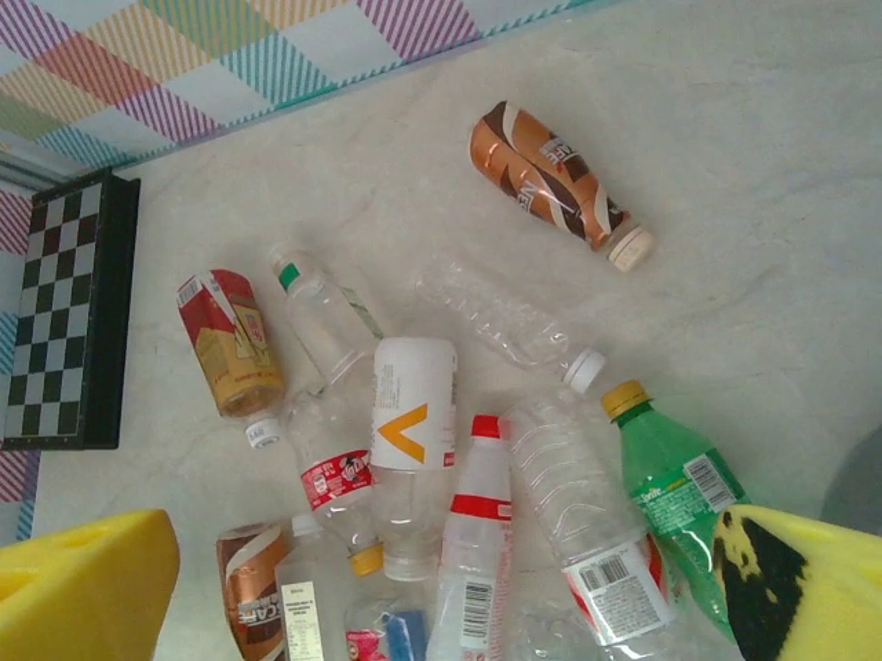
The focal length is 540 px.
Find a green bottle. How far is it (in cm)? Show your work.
Pixel: (681, 482)
Endpoints: (652, 527), (734, 475)
Size in pixels = sqrt((734 - 652)**2 + (527 - 475)**2) = 97 px
True size ~ 5.7 cm
Depth = focal length * true size / size in pixels = 540 * 5.7 / 97 = 31.7 cm
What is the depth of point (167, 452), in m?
0.61
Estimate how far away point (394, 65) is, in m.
0.57
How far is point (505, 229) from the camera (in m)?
0.46
